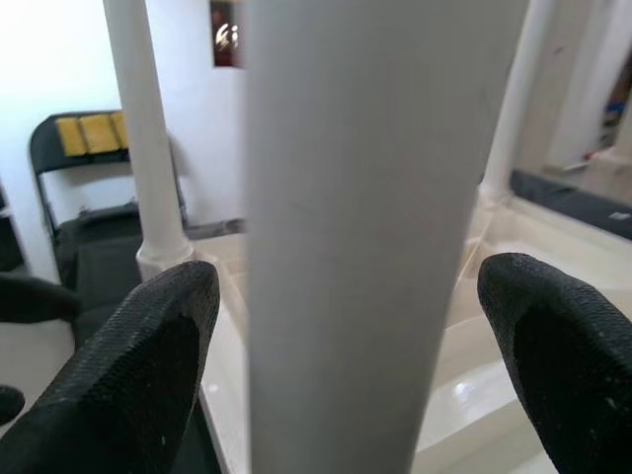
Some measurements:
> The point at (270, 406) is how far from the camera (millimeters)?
approximately 84 mm
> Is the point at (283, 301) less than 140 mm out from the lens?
yes
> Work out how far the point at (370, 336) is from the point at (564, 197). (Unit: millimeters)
approximately 964 mm
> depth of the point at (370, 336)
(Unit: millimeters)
approximately 71 mm
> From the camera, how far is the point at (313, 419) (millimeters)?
approximately 79 mm
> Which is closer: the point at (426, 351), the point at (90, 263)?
the point at (426, 351)
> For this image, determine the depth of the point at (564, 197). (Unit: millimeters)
approximately 868 mm
